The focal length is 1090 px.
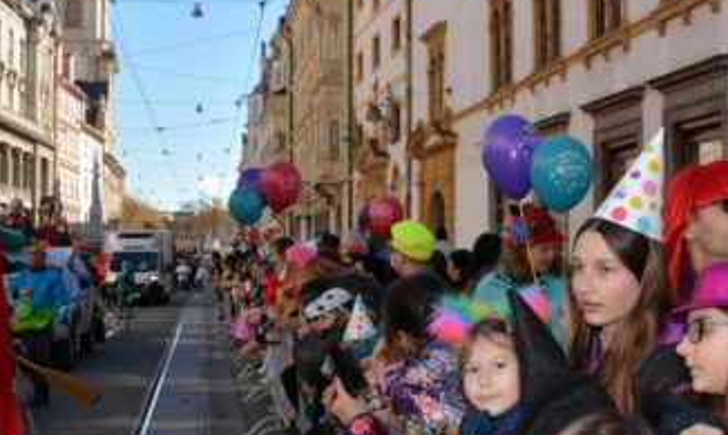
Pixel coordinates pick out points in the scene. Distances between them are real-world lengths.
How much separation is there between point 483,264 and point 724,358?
701 cm

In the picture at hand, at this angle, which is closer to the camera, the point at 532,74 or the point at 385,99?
the point at 532,74

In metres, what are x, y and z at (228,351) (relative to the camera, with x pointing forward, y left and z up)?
(21.38, 2.66, -2.65)

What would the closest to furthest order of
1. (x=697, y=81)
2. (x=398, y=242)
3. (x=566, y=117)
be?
1. (x=398, y=242)
2. (x=697, y=81)
3. (x=566, y=117)

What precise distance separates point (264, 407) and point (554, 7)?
9.78 m

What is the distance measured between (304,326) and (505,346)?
18.8 ft

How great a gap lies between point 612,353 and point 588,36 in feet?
48.3

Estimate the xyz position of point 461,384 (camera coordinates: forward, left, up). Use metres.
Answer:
(4.11, -0.37, -0.64)

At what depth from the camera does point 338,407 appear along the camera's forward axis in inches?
210

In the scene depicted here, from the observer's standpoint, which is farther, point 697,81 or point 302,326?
point 697,81

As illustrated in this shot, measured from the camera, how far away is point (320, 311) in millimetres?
7042

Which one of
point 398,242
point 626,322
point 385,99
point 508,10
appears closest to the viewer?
point 626,322

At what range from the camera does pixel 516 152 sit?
33.3 feet

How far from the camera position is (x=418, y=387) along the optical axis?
4.58 metres

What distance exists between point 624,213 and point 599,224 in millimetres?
97

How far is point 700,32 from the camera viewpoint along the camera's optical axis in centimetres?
1374

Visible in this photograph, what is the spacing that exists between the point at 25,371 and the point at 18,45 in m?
61.9

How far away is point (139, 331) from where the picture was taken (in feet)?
89.1

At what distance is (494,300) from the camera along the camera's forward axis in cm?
632

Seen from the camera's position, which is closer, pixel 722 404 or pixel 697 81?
pixel 722 404

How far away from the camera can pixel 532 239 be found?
692 centimetres

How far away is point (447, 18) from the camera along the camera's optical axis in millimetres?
26036

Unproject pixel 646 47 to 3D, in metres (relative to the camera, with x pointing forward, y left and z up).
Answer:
(15.31, -3.98, 2.39)
